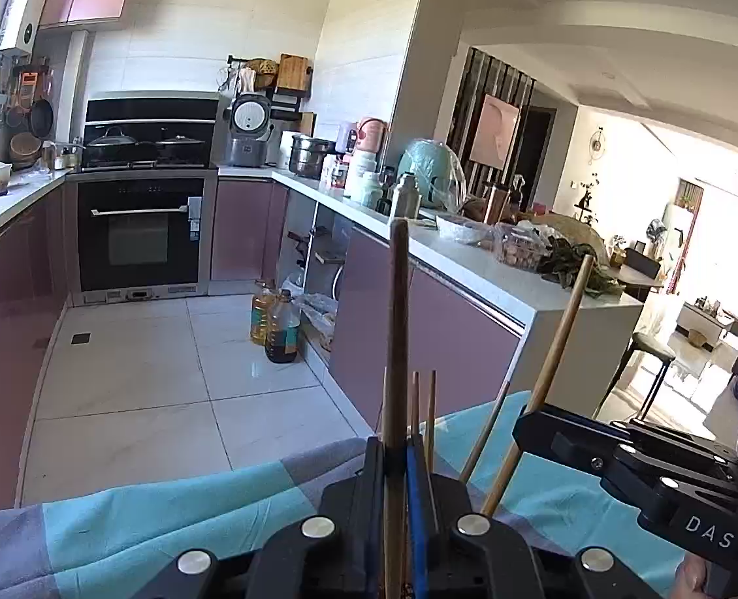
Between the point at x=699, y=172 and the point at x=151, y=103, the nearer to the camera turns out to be the point at x=151, y=103.
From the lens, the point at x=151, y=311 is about 2.14 meters away.
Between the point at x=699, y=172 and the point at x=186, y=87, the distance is 5.65 meters.
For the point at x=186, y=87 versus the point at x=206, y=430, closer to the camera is the point at x=206, y=430.
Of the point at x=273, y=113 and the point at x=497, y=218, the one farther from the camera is the point at x=273, y=113.
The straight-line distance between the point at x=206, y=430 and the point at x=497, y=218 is 1.36 meters.
